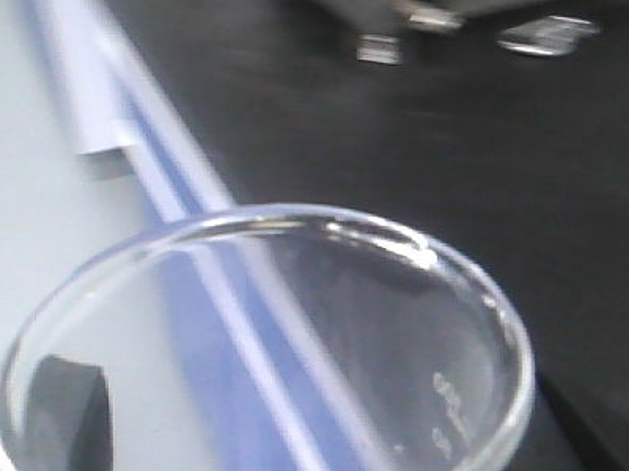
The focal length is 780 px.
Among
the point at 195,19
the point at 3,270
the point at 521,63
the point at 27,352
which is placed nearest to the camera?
the point at 27,352

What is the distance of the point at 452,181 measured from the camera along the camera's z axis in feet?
1.822

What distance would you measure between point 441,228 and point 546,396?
16.30 inches

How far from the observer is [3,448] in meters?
0.092

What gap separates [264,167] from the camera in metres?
0.572

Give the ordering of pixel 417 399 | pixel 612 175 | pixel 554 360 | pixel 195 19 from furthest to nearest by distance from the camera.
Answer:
pixel 195 19 > pixel 612 175 > pixel 554 360 > pixel 417 399

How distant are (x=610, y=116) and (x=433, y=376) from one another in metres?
0.549

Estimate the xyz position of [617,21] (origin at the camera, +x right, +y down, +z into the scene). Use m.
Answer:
(0.285, -0.203, 0.745)

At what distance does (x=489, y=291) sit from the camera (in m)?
0.127

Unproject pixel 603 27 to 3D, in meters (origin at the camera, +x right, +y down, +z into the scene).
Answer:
(0.269, -0.195, 0.736)

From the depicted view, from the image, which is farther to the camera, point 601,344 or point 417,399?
point 601,344

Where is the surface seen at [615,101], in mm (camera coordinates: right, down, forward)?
(242, -109, 636)

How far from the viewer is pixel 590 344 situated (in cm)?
43.9

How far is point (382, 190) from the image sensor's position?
0.549m

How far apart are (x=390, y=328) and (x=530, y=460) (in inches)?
1.58

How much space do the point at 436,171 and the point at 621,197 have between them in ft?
0.408

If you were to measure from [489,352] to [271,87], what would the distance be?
22.50 inches

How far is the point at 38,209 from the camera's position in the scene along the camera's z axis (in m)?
1.787

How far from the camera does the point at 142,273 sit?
0.412ft

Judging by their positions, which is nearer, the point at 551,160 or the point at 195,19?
the point at 551,160

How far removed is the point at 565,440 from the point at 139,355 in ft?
0.256

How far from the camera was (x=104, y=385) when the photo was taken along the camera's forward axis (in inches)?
4.69
